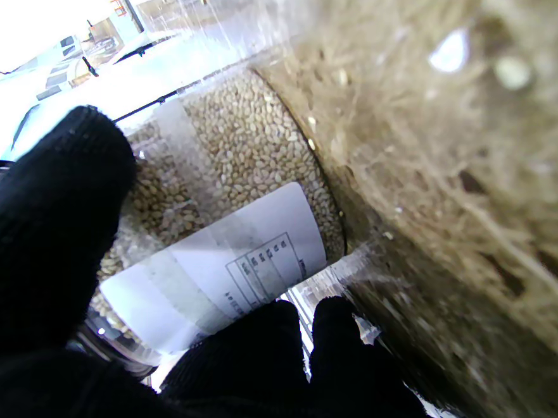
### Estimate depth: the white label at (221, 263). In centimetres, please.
9.4

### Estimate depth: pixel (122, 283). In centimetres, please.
8.9

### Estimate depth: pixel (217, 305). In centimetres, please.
9.8

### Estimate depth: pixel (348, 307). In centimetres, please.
14.5

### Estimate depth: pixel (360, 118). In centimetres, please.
6.9

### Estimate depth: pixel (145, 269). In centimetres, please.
8.9

